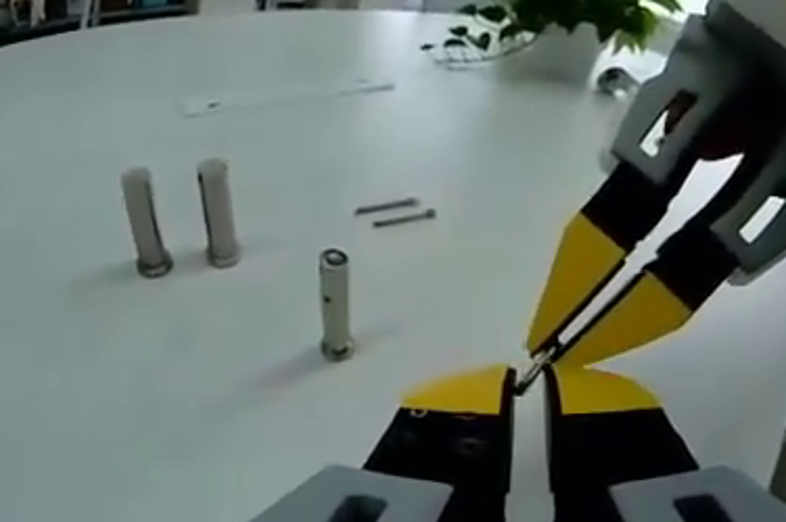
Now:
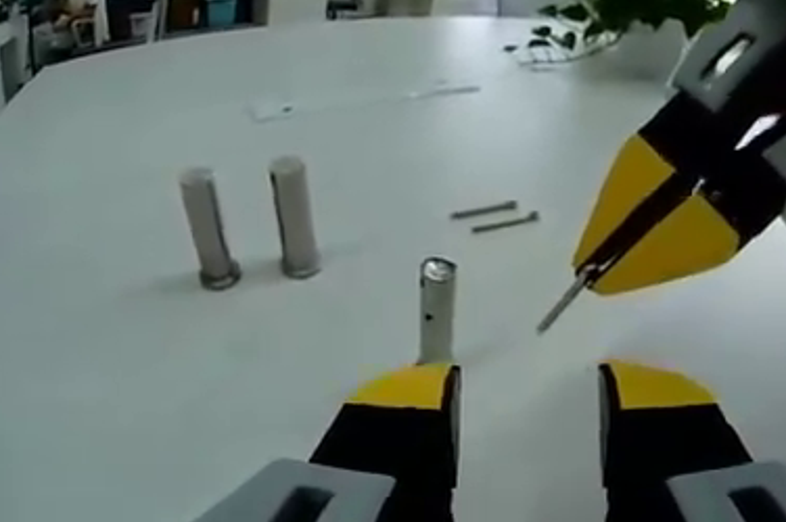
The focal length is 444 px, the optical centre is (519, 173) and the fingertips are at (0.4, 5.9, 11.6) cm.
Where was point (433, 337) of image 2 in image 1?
[333, 318]
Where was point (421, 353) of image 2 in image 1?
[324, 334]
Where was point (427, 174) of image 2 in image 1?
[340, 172]
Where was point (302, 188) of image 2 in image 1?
[224, 188]
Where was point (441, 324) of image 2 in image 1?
[339, 307]
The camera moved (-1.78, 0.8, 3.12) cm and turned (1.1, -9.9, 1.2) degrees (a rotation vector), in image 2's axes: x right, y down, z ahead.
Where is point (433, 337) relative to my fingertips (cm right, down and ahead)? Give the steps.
Match in image 1: (333, 318)
Lens distortion: too large to triangulate
Estimated depth ≈ 16.6 cm
Right of the camera ≈ -3.4 cm
Down from the camera ≈ 6.6 cm
Offset = (right, down, depth) - fingertips = (-3.4, 6.6, 16.6) - (0.4, 5.9, 11.6) = (-3.8, 0.7, 5.0) cm
Would the fingertips close on that exact spot? no
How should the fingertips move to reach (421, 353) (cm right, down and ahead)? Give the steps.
Match in image 1: (324, 334)
Lens distortion: too large to triangulate
Estimated depth ≈ 17.5 cm
Right of the camera ≈ -4.2 cm
Down from the camera ≈ 7.7 cm
Offset = (right, down, depth) - fingertips = (-4.2, 7.7, 17.5) - (0.4, 5.9, 11.6) = (-4.6, 1.8, 5.9) cm
Would the fingertips close on that exact spot? no
